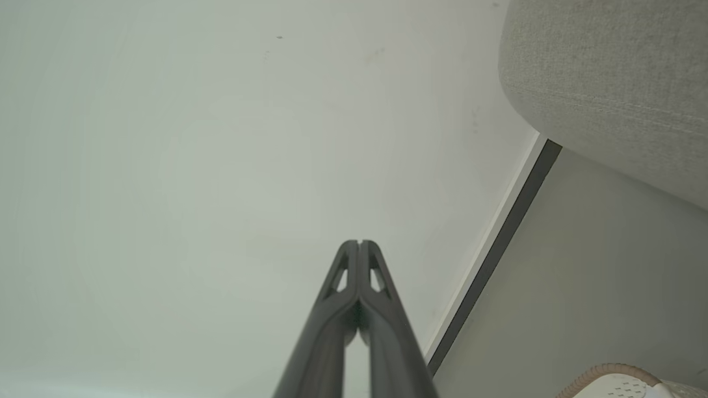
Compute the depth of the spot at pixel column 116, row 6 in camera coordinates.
About 53.2cm from the camera.
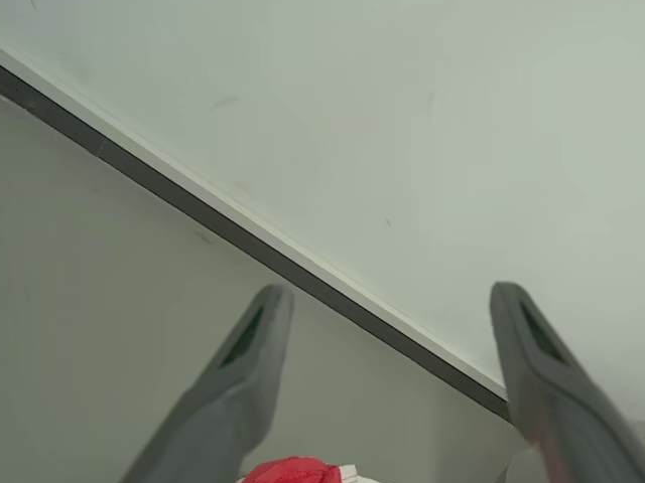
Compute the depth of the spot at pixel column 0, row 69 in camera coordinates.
About 70.5cm from the camera.
